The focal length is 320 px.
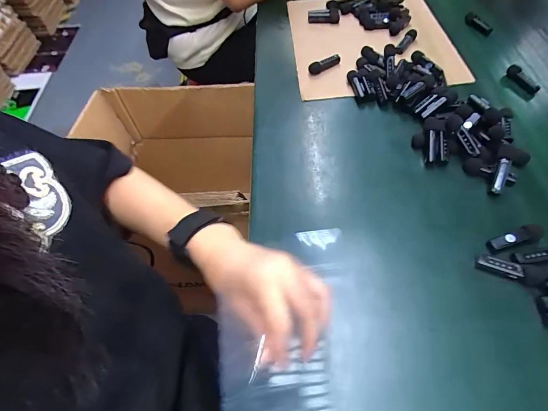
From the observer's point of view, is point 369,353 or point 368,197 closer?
point 369,353

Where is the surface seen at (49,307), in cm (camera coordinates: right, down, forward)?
(-12.1, 5.5, 18.4)

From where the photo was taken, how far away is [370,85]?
0.525 m

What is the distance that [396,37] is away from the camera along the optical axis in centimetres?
59.9

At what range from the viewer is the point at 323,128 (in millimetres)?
497

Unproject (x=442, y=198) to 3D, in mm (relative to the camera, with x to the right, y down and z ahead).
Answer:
(227, -10, 403)

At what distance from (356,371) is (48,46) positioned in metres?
2.793

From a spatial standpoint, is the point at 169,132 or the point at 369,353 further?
the point at 169,132

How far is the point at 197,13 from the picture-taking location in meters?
0.817

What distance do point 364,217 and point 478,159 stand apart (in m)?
0.176

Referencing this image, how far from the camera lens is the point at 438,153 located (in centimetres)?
42.0

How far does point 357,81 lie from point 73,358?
1.649 ft

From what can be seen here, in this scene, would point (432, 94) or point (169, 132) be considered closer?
point (432, 94)

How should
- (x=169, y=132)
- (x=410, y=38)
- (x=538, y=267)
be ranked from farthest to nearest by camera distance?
(x=169, y=132), (x=410, y=38), (x=538, y=267)

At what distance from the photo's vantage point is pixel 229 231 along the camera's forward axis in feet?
0.985

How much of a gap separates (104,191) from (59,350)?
18.9 centimetres

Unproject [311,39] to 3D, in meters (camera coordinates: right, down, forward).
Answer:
(0.092, -0.390, 0.729)

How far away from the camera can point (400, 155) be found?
0.448 metres

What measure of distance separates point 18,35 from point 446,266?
272.9 cm

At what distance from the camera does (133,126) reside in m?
0.819

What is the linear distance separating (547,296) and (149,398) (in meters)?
0.388

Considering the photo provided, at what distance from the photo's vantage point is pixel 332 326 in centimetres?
33.5

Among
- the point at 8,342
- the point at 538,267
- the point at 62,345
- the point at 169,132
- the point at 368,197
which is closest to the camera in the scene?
the point at 8,342
